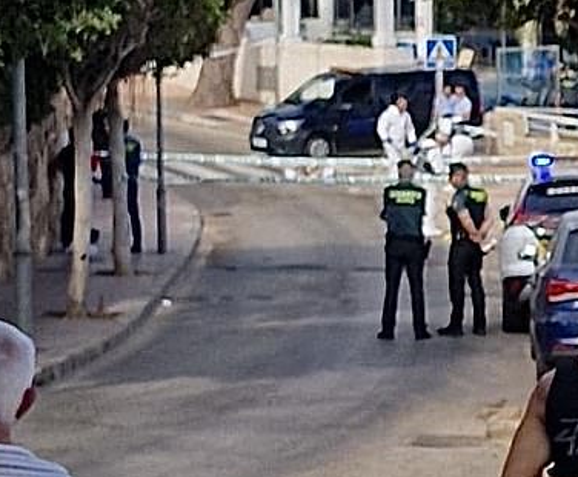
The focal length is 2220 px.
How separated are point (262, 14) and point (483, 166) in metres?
28.9

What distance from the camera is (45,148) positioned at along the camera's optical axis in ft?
109

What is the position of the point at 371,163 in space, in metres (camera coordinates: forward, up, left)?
(45.85, 1.54, -1.70)

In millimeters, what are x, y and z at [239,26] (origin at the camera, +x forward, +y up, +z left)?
(62121, 5909, 1397)

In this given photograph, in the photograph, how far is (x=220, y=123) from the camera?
5818 cm

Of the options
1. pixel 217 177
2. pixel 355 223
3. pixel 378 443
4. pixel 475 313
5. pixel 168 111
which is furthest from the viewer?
pixel 168 111

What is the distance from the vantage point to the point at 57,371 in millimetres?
20756

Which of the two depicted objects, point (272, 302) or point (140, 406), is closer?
point (140, 406)

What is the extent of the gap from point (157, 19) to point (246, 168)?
23.0m

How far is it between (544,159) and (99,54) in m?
5.20

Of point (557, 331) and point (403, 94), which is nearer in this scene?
point (557, 331)

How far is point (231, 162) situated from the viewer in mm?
47272

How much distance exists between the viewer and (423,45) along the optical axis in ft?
131

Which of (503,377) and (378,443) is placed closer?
(378,443)

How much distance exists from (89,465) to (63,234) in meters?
18.3

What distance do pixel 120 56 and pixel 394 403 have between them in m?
7.26

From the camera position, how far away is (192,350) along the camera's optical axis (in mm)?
22980

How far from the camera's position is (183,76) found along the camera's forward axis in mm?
66268

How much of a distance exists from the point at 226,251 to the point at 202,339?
1042cm

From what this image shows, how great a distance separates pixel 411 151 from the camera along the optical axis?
39.9 meters

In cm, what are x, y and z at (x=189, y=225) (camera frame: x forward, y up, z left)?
(3699, 22, 165)

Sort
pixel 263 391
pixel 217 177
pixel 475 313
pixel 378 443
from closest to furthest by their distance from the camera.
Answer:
1. pixel 378 443
2. pixel 263 391
3. pixel 475 313
4. pixel 217 177

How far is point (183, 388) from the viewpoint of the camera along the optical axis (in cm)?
1995
